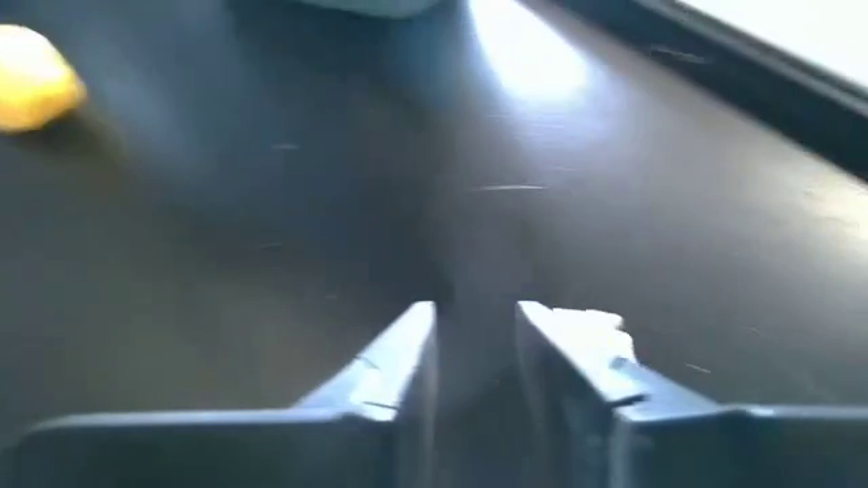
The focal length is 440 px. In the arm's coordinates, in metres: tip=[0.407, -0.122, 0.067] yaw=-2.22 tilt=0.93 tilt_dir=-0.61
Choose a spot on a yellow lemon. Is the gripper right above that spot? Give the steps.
Yellow lemon: at (44, 90)
Spot straight below the gripper: (480, 394)
Offset right in the image ≈ -0.228 m
Offset up in the image ≈ 0.155 m
Image right, in the arm's axes = (cos(yaw), sin(yaw)) = (cos(-2.22), sin(-2.22)) = (-0.605, -0.797)
Image up, in the arm's axes = (-sin(yaw), cos(yaw)) = (0.797, -0.605)
Move = offset right * image right + offset up * image up = -0.228 * (-0.605, -0.797) + 0.155 * (0.797, -0.605) = (0.261, 0.088) m
Goal = tip + move = (0.407, -0.122) + (0.261, 0.088) = (0.668, -0.034) m
Length of the move = sqrt(0.261^2 + 0.088^2) = 0.275 m
Lined up (within 0.02 m)? 0.275 >= 0.02, so no
